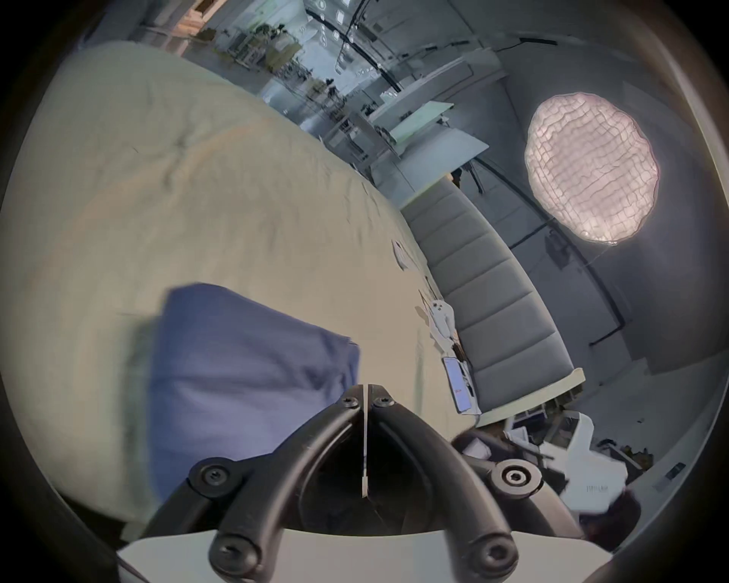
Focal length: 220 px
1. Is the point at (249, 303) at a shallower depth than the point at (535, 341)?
Yes
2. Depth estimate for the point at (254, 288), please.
Close to 23.0 centimeters.
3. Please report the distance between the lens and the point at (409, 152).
Depth: 328.1 centimeters.
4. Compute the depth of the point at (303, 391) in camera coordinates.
Maybe 20.8 centimeters.
